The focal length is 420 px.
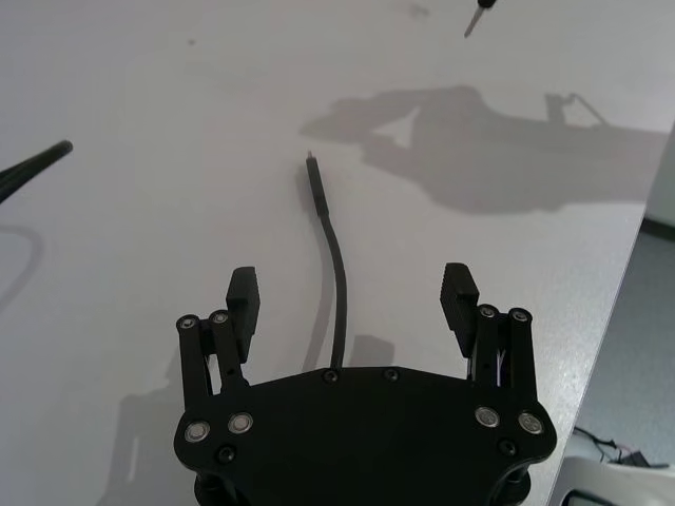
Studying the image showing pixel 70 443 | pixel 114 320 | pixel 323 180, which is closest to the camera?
pixel 70 443

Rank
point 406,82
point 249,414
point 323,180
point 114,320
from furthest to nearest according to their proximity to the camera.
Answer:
point 406,82, point 323,180, point 114,320, point 249,414

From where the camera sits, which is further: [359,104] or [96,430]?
[359,104]

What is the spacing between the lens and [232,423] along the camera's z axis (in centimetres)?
10.3

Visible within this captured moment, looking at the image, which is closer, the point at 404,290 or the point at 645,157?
the point at 404,290

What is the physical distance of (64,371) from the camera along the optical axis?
0.215 meters

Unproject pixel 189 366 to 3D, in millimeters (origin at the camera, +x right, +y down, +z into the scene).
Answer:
(-48, 36, 134)

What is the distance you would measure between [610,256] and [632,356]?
104.7 centimetres

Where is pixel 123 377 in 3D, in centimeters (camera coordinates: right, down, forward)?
(-11.0, 6.4, 21.4)

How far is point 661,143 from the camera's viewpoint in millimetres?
307

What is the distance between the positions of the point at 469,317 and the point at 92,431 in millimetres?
182

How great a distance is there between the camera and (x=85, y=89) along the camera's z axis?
0.350 m

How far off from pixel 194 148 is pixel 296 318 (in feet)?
0.546

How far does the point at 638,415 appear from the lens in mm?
988

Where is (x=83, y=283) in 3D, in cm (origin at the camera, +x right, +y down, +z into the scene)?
(-15.3, 1.7, 24.9)

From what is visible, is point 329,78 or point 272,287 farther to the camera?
point 329,78

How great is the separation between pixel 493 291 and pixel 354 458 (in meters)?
0.170

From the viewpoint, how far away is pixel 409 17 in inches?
16.39

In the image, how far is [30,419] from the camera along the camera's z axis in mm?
199

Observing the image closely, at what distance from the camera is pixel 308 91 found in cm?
35.2

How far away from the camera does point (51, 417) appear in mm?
199

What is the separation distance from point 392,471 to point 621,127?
0.343 metres

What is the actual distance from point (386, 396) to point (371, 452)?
17 mm
